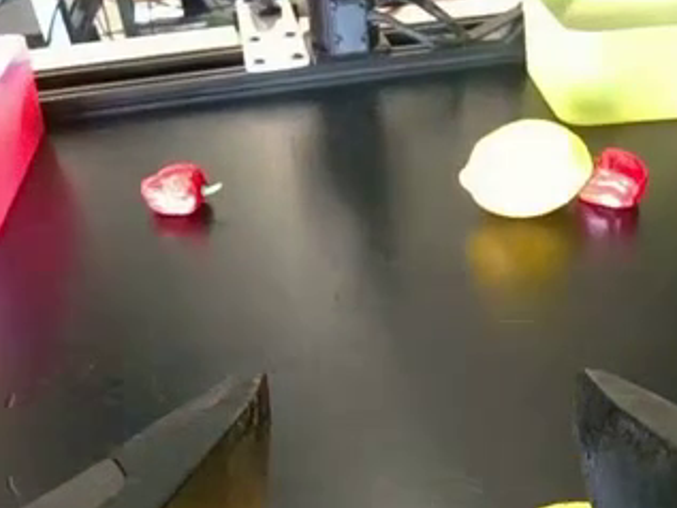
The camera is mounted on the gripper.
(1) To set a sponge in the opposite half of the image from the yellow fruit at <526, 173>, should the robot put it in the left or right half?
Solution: left
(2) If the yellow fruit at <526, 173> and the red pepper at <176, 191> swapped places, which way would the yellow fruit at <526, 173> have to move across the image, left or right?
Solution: left
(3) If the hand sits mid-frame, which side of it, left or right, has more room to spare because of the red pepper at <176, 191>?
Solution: right
